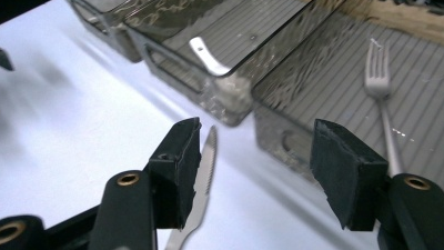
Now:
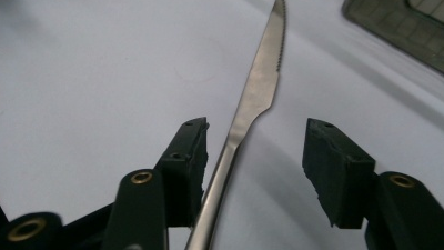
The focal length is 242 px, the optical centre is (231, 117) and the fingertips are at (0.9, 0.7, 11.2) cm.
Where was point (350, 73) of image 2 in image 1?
[261, 193]
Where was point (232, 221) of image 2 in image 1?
out of view
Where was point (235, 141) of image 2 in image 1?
out of view
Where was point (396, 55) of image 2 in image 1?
[295, 177]
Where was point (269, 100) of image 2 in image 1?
[198, 219]
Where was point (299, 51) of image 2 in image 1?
[225, 175]
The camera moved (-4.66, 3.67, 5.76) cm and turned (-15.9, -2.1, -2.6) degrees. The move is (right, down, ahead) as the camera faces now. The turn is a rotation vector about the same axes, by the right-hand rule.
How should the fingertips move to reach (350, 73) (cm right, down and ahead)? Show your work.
Same point in image 1: (261, 193)
Lens distortion: small
Without the rotation = (261, 193) rotated by (15.9, 2.1, 2.6) degrees = (267, 125)
Parallax in x = 267 - 350 = -83 px
Pixels from centre = 267 - 231 = 36 px
Depth = (focal length * move right - pixels from centre * move ahead) / parallax = (242 * (-4.66) - 36 * 5.76) / (-83) = (-1127.72 - 207.36) / (-83) = -1335.08 / (-83) = 16.1 cm
Right of the camera = (x - centre x) * depth / focal length = (350 - 231) * 16.1 / 242 = 7.9 cm
Down from the camera = (y - centre y) * depth / focal length = (73 - 117) * 16.1 / 242 = -2.9 cm
From the fingertips = (right, down, depth) - fingertips = (7.9, -2.9, 16.1) - (0.9, 0.7, 11.2) = (7.0, -3.6, 4.9) cm
Would closing now pinch that exact spot? no
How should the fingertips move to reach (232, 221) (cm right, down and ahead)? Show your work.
Same point in image 1: out of view, so can't triangulate
Estimated depth: about 14.2 cm
Right of the camera = (x - centre x) * depth / focal length = (232 - 231) * 14.2 / 242 = 0.1 cm
Down from the camera = (y - centre y) * depth / focal length = (221 - 117) * 14.2 / 242 = 6.1 cm
From the fingertips = (right, down, depth) - fingertips = (0.1, 6.1, 14.2) - (0.9, 0.7, 11.2) = (-0.8, 5.4, 3.0) cm
Would closing now pinch that exact spot? no
